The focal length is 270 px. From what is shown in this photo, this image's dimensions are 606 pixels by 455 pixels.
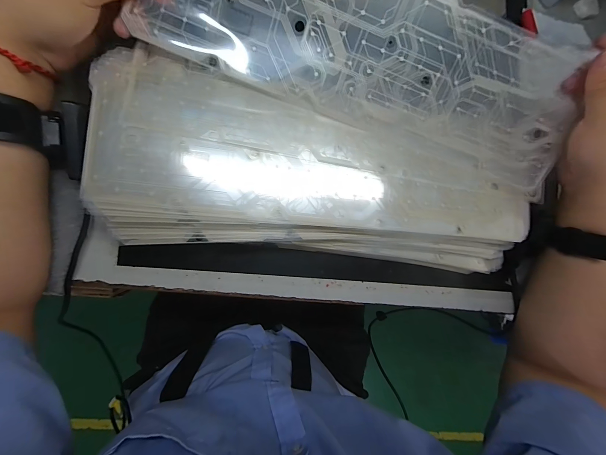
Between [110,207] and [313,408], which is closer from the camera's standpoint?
[110,207]

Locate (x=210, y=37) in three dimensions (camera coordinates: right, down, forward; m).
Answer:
(-0.082, -0.167, 0.240)

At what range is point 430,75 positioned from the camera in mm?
253

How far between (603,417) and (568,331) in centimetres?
8.2

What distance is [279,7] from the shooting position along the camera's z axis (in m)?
0.234

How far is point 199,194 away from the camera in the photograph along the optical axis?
0.811ft

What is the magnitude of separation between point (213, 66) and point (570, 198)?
38.0 cm

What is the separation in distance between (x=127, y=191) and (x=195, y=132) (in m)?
0.079

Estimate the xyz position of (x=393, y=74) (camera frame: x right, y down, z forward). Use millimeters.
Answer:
(85, -143, 254)

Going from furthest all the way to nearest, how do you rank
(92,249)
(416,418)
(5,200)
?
(416,418)
(92,249)
(5,200)

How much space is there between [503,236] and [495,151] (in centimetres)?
8.9

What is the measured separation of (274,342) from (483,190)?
1.174 ft

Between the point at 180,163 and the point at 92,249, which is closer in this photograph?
the point at 180,163

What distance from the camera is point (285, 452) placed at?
0.256 meters

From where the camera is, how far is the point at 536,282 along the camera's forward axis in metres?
0.321

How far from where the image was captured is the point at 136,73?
0.245m

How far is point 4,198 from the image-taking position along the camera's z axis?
223 mm

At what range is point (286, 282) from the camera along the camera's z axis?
310mm

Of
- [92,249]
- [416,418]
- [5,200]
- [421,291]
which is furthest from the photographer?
[416,418]

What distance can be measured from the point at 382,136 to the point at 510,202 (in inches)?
6.16

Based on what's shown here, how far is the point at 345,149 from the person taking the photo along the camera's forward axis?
26.9 cm

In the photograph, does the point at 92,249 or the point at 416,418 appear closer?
the point at 92,249

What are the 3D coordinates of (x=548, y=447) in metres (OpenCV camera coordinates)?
(0.219, 0.195, 0.242)
